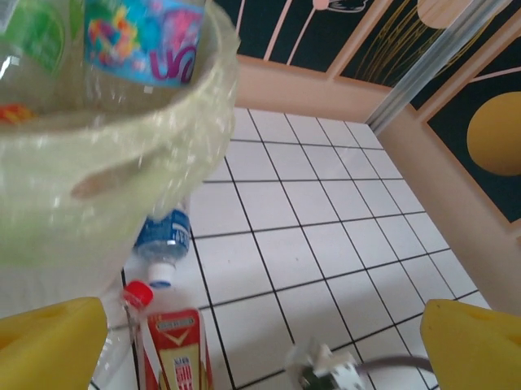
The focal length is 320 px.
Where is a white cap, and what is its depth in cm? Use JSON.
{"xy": [161, 272], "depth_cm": 36.6}
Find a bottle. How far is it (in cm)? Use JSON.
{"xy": [142, 42], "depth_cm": 18.4}
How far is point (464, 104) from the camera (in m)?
0.755
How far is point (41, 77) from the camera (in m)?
0.213
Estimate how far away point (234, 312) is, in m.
0.423
